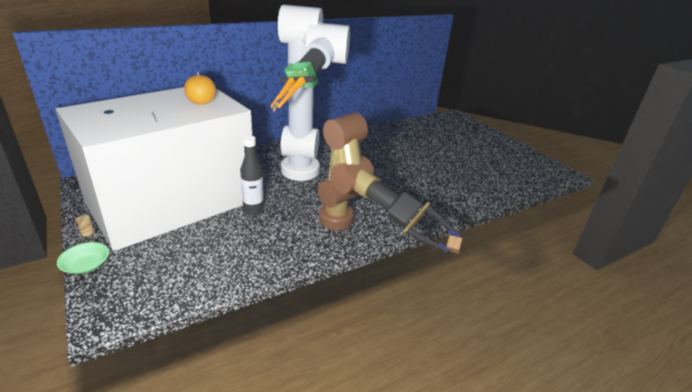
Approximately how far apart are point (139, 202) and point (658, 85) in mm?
2111

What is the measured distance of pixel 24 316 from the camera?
183.1 cm

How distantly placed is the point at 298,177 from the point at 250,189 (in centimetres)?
24.9

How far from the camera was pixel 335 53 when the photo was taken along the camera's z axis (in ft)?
3.796

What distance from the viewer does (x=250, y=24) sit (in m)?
1.545

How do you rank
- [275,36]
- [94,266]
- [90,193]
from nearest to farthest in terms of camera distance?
[94,266] → [90,193] → [275,36]

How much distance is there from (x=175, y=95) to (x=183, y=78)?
0.358 metres

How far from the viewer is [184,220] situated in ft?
3.834

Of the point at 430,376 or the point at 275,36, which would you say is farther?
the point at 430,376

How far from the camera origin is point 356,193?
1.193m

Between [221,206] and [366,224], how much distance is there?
16.53 inches

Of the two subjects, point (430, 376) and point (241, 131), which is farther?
point (430, 376)

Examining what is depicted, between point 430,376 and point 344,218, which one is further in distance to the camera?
point 430,376

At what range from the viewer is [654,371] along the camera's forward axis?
1.811 metres

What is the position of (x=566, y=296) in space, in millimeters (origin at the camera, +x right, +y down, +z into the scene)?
(1108, 502, 2155)

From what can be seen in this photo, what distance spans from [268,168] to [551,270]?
1.682m

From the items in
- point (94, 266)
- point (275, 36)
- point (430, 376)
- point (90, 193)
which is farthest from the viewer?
point (430, 376)

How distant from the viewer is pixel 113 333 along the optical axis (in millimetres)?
869

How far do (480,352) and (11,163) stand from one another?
2194 millimetres

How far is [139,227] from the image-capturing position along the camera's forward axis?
1091 mm

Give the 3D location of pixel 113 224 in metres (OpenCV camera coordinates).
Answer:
(-0.564, 0.068, 1.043)

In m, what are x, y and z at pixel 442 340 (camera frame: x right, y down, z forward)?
(0.421, 0.631, 1.870)

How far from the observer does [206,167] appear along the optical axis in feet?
3.744
